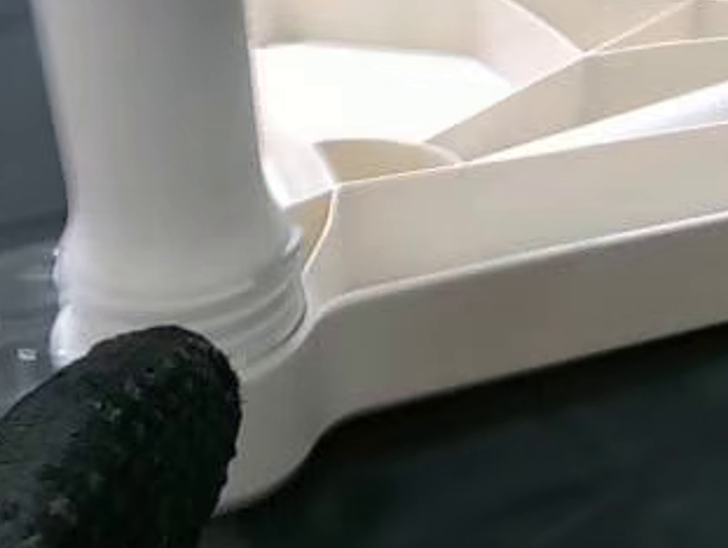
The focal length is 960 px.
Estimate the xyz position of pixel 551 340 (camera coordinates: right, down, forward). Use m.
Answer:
(0.046, 0.017, 0.233)

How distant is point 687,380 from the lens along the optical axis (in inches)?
9.29

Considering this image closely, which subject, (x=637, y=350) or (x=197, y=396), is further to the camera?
(x=637, y=350)

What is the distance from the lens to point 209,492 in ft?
0.308

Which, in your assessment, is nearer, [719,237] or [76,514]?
[76,514]

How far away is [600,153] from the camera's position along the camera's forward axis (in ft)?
0.782

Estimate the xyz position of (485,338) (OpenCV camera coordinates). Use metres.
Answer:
(0.029, 0.016, 0.225)

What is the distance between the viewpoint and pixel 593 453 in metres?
0.218

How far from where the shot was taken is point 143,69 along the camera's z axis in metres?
0.161

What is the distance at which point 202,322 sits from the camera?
0.177 m

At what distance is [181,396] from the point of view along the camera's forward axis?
0.088 m

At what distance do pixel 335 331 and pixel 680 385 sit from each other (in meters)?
0.095

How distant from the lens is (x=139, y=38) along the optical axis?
16.0 cm

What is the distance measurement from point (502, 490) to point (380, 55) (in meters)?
0.259

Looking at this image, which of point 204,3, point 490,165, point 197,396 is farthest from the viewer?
point 490,165

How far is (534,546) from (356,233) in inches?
3.14

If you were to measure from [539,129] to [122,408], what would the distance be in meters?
0.251

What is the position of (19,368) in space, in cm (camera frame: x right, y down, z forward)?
(-8.8, 2.5, 25.5)

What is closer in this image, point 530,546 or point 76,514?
point 76,514

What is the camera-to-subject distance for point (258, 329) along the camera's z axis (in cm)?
18.1

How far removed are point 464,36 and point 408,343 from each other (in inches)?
9.16

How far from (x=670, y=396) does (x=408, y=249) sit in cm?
7.5

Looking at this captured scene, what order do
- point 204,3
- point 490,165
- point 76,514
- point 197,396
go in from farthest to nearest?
point 490,165
point 204,3
point 197,396
point 76,514
